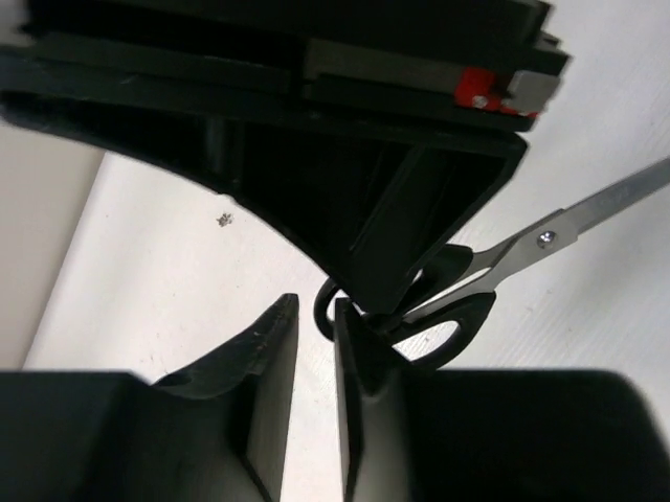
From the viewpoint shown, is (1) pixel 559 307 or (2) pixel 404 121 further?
(1) pixel 559 307

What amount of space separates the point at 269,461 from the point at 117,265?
0.528 m

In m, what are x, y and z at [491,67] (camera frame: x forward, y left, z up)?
(0.068, -0.027, 0.032)

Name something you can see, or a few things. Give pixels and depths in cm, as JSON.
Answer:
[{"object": "scissors", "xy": [544, 238], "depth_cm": 14.0}]

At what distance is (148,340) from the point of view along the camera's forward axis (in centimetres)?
49.2

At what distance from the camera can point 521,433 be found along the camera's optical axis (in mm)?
31

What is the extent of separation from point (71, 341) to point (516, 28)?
0.679m

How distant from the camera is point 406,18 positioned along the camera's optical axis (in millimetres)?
61

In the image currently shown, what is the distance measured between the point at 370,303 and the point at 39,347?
698 mm

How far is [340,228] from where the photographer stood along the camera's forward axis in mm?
112

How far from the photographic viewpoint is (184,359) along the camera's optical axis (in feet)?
1.494

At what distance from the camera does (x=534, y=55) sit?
67 mm

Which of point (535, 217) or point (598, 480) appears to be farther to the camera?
point (535, 217)

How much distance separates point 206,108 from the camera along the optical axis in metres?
0.070

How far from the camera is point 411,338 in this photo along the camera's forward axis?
0.317m

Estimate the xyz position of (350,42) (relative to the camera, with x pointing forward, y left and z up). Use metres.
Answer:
(0.064, -0.003, 0.034)

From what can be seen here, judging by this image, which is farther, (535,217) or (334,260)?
(535,217)
